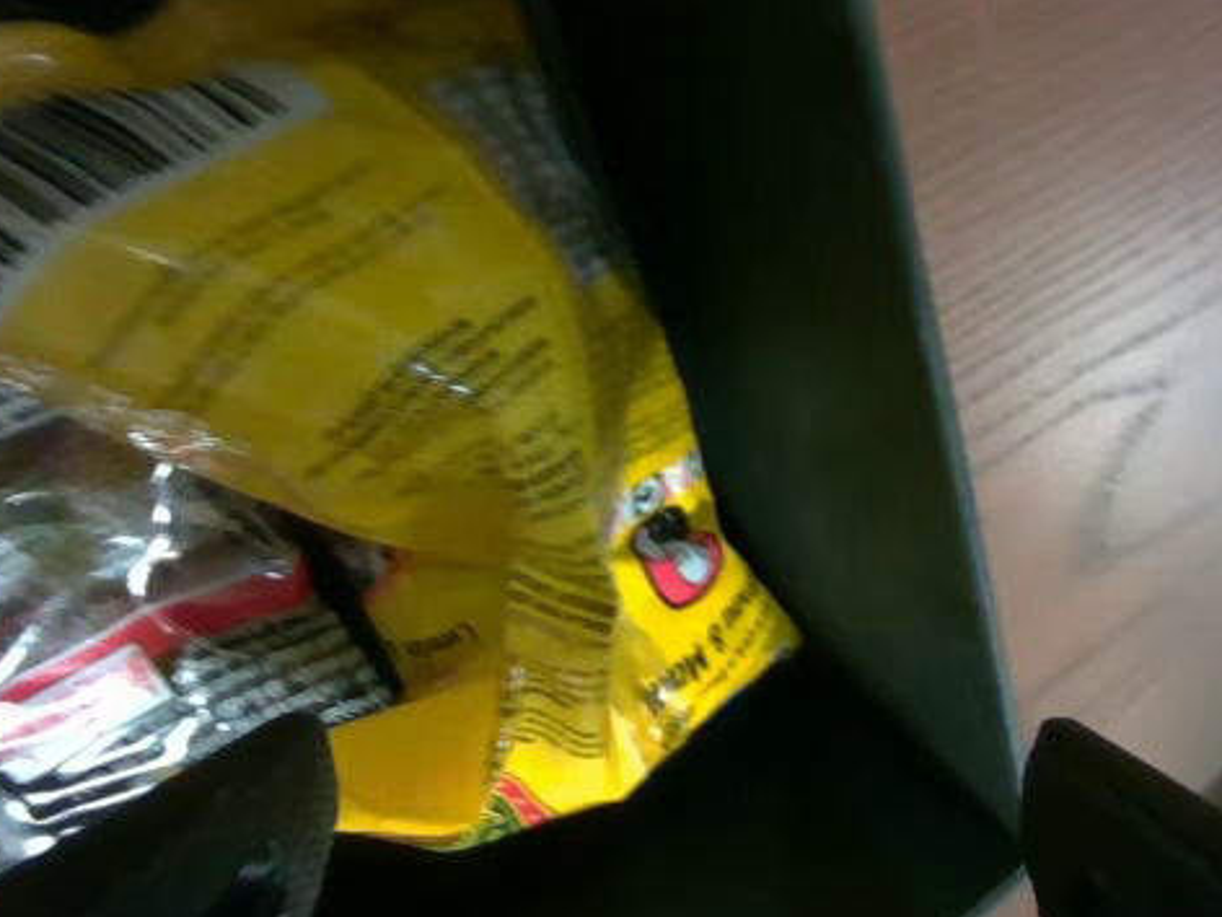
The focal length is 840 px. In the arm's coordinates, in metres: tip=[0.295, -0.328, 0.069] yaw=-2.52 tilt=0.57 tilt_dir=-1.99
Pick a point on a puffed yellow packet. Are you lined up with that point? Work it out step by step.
Puffed yellow packet: pixel (278, 255)
Where the gripper would land: (574, 675)
Error right in the image ~ -0.035 m
Error up in the image ~ 0.056 m
Image right, in the arm's axes = (cos(yaw), sin(yaw)) = (cos(-2.52), sin(-2.52)) = (-0.813, -0.582)
Image up, in the arm's axes = (-sin(yaw), cos(yaw)) = (0.582, -0.813)
Move = error right * image right + error up * image up = -0.035 * (-0.813, -0.582) + 0.056 * (0.582, -0.813) = (0.061, -0.025) m
Target = tip + move = (0.295, -0.328) + (0.061, -0.025) = (0.356, -0.353) m
Length of the move = sqrt(0.061**2 + (-0.025)**2) = 0.066 m
Lined up (within 0.02 m)? 0.066 >= 0.02, so no
